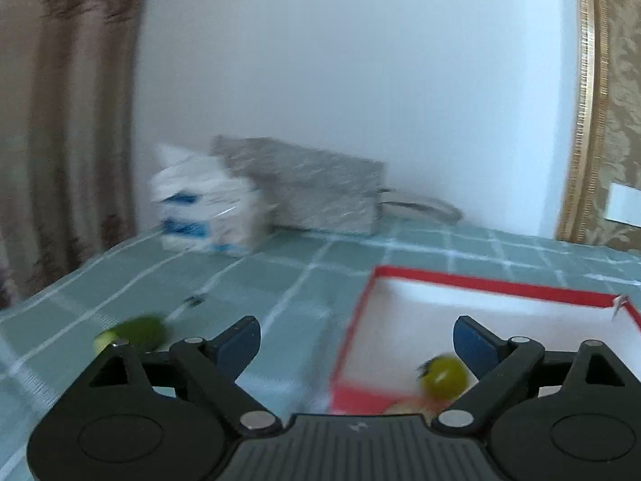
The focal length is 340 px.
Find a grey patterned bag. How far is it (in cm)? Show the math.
Location: (319, 190)
Edges: (326, 230), (342, 154)
Span in pixels = √((342 - 326)² + (230 - 154)²) = 78 px
Actual span ≈ 12.1 cm
Distance from the camera = focal length · actual span / span in pixels = 340 · 12.1 / 78 = 52.7 cm
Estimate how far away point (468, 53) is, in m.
0.684
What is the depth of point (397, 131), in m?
0.773
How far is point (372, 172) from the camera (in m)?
0.514
